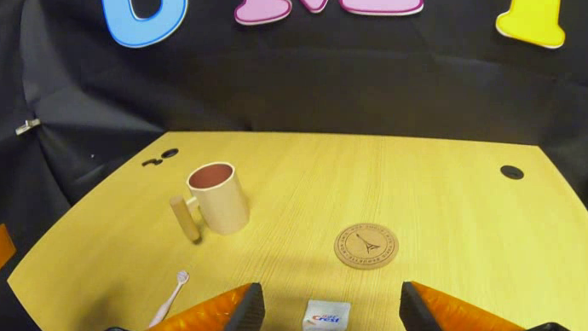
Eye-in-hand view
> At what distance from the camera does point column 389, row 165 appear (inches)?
Roughly 21.2 inches from the viewpoint.
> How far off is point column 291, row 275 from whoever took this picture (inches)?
Approximately 13.0 inches.
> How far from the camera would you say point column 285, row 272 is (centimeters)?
That's 33.6 centimeters.
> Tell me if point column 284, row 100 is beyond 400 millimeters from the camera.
yes
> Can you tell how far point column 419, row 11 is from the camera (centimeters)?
Depth: 39.2 centimeters.
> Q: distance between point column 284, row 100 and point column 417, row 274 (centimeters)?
I'd say 50.4 centimeters.
